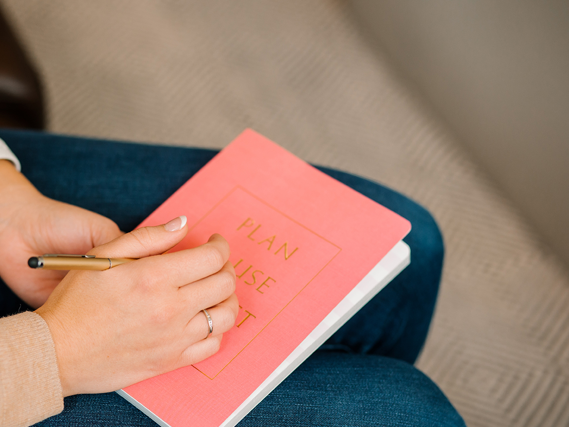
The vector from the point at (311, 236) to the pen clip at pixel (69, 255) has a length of 19.3 cm.
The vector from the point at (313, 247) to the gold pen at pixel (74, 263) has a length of 18.9 cm.
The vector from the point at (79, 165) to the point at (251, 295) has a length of 21.4 cm.
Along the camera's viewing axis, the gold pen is 44.2 cm out.
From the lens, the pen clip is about 44.0 cm away.
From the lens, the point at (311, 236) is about 53.5 cm away.
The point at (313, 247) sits 53.0 cm from the camera.
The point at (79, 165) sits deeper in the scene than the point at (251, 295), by 10.1 cm.
